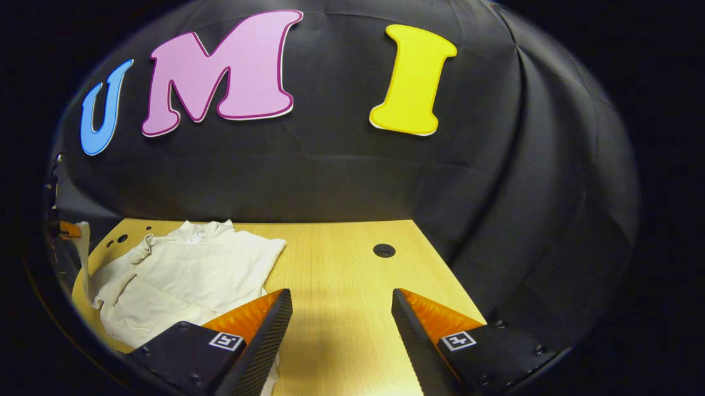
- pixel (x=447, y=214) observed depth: 55.7 cm.
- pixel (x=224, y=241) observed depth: 41.5 cm.
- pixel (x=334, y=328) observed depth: 25.0 cm.
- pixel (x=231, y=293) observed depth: 27.9 cm.
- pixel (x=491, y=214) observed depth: 49.0 cm.
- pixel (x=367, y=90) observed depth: 33.8 cm.
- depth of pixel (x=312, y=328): 24.8 cm.
